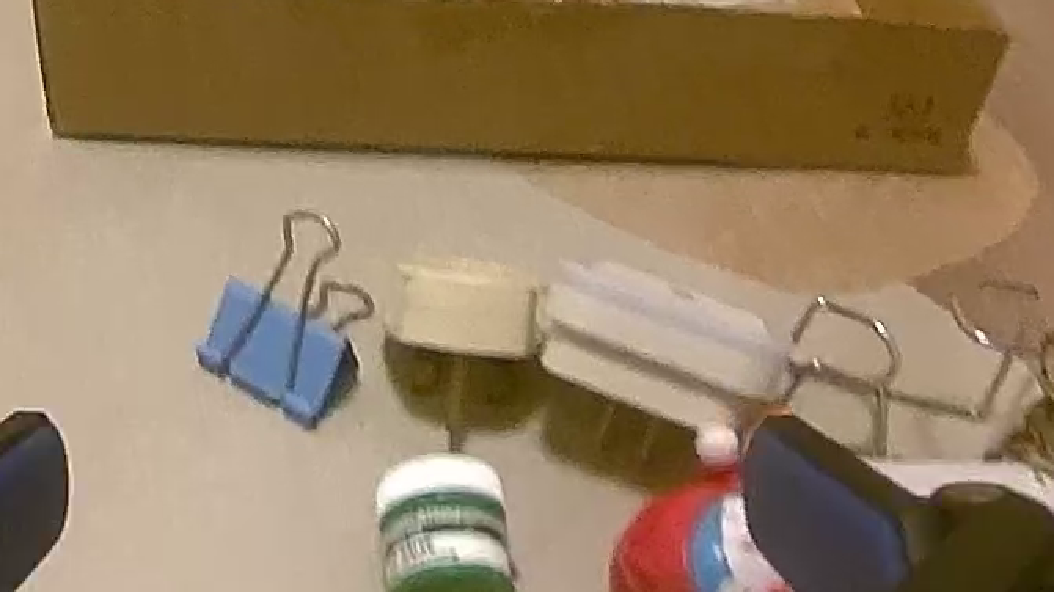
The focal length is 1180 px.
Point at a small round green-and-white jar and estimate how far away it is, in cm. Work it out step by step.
Position in the image: (445, 547)
Opposite edges: (380, 553), (507, 535)
Apparent size = √((507 − 380)² + (553 − 535)²) = 128 px
Physical size ≈ 2.9 cm
Depth = focal length × physical size ÷ apparent size = 1180 × 2.9 ÷ 128 = 26.7 cm
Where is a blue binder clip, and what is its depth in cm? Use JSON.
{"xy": [280, 350], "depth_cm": 31.1}
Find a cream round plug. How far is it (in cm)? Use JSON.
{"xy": [465, 308], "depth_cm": 29.3}
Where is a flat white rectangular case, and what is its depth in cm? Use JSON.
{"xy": [654, 343], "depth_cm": 27.4}
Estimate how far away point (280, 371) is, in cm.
30.9
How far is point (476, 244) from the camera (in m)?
0.367
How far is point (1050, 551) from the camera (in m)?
0.082
